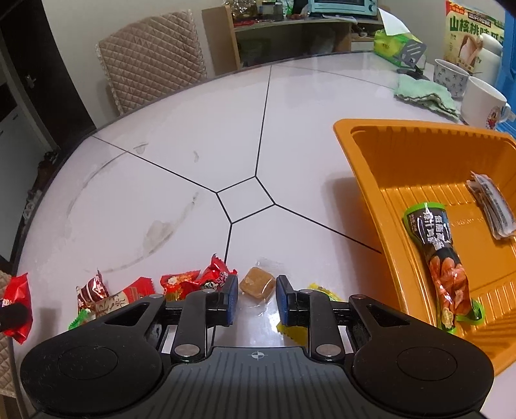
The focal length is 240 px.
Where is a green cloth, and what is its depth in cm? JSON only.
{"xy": [426, 95], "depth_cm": 29.2}
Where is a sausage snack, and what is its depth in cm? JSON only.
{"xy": [442, 258], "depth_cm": 14.2}
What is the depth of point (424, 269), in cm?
16.3
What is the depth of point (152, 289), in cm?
18.2
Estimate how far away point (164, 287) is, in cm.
17.2
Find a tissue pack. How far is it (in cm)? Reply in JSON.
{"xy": [390, 45], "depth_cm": 43.1}
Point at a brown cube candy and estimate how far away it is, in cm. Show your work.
Pixel: (256, 285)
Edges: (251, 296), (265, 270)
Size in pixels = sqrt((265 - 251)^2 + (296 - 270)^2) = 30 px
Real size: about 2.1 cm
Depth = focal length * real size / size in pixels = 240 * 2.1 / 30 = 16.8 cm
